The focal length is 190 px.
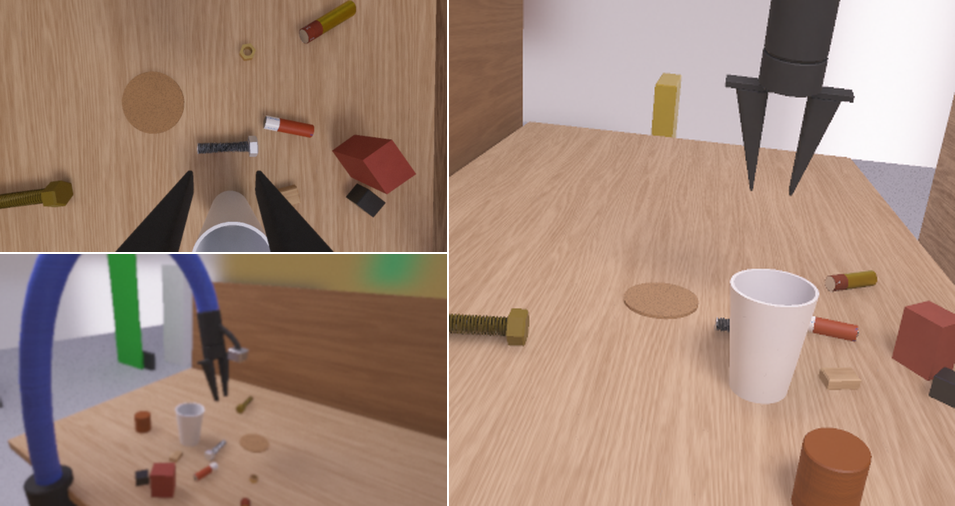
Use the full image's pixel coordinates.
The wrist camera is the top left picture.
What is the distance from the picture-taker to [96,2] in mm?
265

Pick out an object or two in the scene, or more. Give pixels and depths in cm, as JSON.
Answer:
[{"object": "nut", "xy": [249, 47], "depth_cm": 25.9}, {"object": "battery", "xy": [289, 126], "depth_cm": 25.2}, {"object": "coaster", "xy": [153, 102], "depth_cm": 26.7}, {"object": "cup", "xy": [231, 236], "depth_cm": 25.6}, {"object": "bolt", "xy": [230, 147], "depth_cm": 25.5}, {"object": "block", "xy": [290, 194], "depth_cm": 26.2}]

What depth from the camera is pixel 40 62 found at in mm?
269

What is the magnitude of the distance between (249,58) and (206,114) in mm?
96

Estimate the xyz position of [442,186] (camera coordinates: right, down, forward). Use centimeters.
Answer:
(52.1, 14.2, 45.5)

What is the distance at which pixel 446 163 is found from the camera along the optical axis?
44.5 centimetres

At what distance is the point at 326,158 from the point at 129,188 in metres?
0.287

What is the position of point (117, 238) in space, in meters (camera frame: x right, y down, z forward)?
(-0.156, 0.165, 0.280)

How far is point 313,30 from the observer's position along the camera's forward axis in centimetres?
24.4

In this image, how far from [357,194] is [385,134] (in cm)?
9.4

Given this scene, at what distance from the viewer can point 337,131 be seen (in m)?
0.270

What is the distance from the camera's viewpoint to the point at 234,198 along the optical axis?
24.3 centimetres

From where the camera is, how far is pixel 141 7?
0.265m

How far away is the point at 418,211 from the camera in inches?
10.80

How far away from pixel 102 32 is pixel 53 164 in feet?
0.658
